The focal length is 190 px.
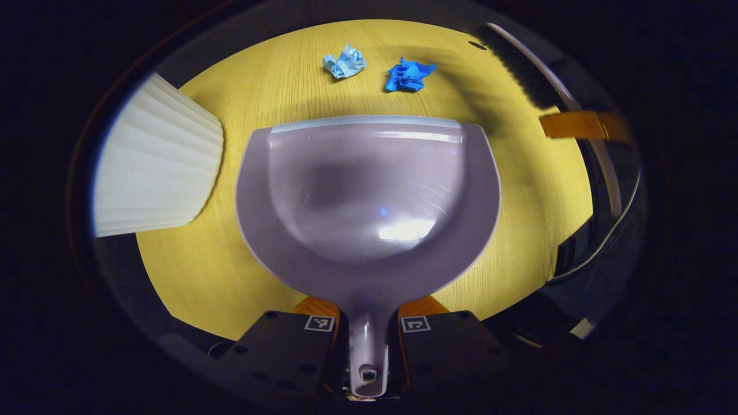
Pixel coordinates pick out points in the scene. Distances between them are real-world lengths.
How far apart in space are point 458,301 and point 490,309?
0.077m

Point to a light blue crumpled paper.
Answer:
(345, 61)

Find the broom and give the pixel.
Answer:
[522, 63]

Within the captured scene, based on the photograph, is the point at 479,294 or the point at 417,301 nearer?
the point at 417,301

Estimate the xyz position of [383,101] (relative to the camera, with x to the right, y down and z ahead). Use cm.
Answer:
(1.9, -15.0, 19.0)

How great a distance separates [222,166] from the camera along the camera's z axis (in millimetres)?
178

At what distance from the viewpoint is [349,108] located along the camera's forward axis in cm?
18.8

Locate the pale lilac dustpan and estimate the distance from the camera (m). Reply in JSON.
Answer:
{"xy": [369, 196], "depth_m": 0.146}

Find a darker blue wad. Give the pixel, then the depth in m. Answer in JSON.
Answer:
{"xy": [408, 75], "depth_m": 0.163}

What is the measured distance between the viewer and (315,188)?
146mm

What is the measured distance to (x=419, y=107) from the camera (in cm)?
19.3

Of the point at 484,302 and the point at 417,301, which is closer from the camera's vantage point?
the point at 417,301

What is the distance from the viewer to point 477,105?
197mm

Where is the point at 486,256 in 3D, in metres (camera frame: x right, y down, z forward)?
(0.148, 0.067, 0.191)

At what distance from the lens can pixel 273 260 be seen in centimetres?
11.3

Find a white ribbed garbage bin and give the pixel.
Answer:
(155, 161)

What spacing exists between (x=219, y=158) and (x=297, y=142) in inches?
5.01

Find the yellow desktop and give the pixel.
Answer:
(190, 271)

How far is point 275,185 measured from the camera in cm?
14.4

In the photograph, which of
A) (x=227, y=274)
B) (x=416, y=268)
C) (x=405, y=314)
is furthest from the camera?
(x=227, y=274)

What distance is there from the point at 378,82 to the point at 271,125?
151 mm

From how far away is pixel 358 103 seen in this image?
0.188m

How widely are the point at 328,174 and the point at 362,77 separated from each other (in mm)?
176
